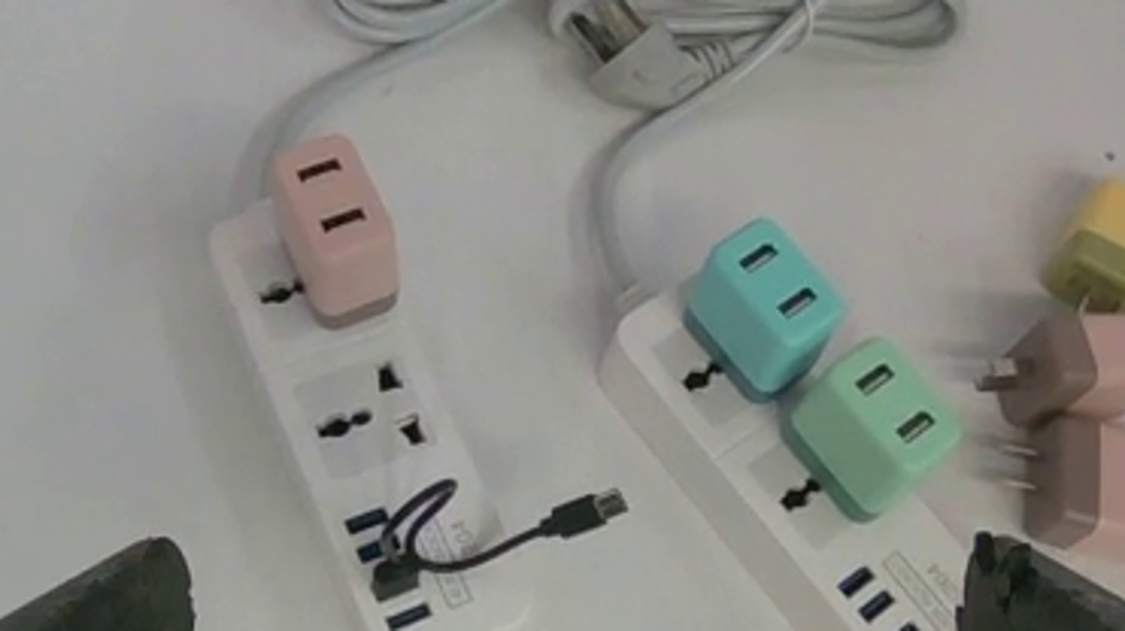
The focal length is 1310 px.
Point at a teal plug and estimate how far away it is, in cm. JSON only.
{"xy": [871, 426], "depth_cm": 37.1}
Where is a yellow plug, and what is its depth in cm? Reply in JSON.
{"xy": [1123, 253], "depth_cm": 47.2}
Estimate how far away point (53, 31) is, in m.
0.471
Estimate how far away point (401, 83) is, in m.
0.486
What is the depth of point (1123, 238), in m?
0.475
